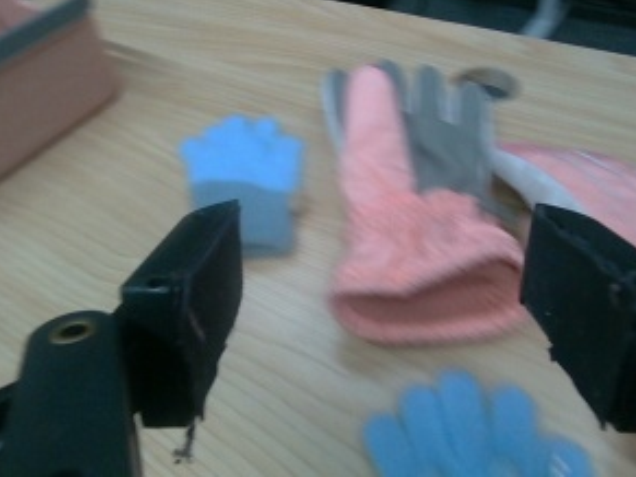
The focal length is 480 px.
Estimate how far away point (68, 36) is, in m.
0.35
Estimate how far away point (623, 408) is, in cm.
6.9
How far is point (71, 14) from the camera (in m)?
0.34
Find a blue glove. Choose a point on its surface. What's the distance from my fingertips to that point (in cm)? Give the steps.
Where the fingertips would meet: at (373, 241), depth ≈ 11.2 cm
Blue glove: at (241, 158), depth ≈ 32.9 cm
Ahead = object depth − fingertip depth = 32.9 − 11.2 = 21.7 cm
Right of the fingertips ≈ -7.4 cm
Down from the fingertips ≈ -4.5 cm
Straight-line distance = √(ahead² + right² + down²) = √(21.7² + (-7.4)² + (-4.5)²) = 23.4 cm
